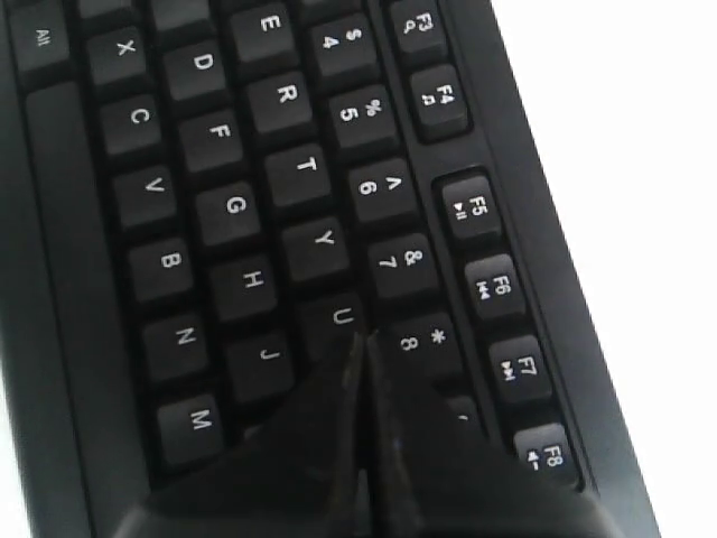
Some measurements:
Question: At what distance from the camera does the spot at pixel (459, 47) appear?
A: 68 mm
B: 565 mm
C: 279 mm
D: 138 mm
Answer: D

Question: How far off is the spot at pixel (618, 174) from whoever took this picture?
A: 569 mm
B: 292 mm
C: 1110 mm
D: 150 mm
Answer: D

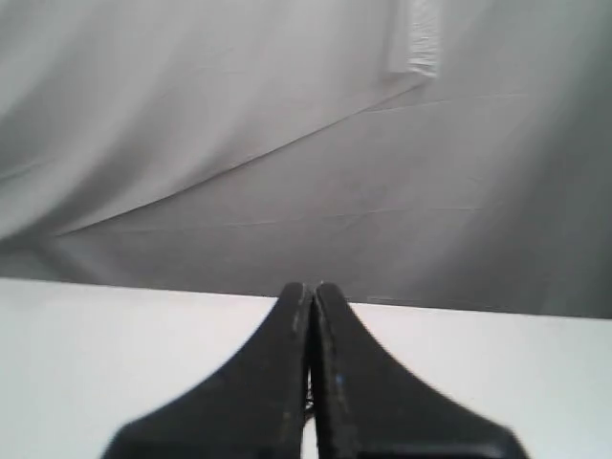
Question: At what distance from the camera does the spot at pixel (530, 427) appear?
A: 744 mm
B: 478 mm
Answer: B

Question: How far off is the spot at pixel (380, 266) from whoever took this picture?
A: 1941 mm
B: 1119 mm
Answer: B

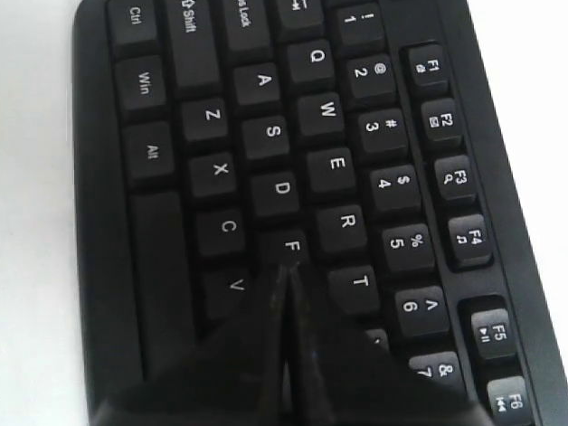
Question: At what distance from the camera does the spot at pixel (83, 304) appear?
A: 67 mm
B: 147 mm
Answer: B

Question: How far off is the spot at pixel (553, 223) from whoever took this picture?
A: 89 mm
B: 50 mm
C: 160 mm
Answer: C

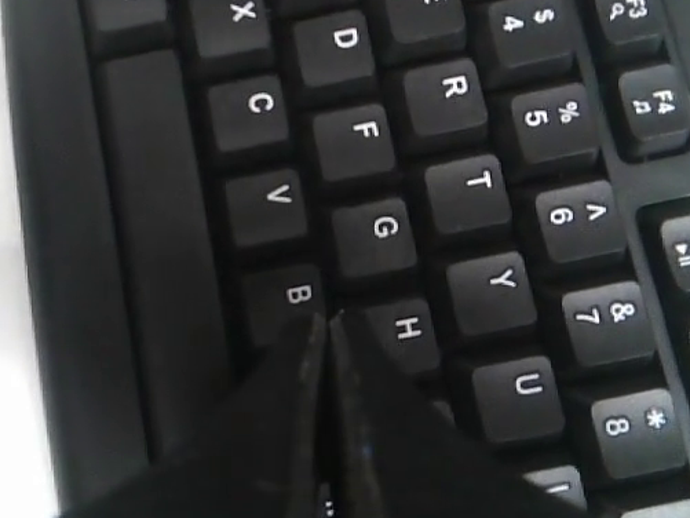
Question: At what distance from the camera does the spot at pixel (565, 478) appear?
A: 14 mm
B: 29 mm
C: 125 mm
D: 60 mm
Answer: C

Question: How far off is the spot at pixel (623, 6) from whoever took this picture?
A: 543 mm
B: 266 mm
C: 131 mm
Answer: C

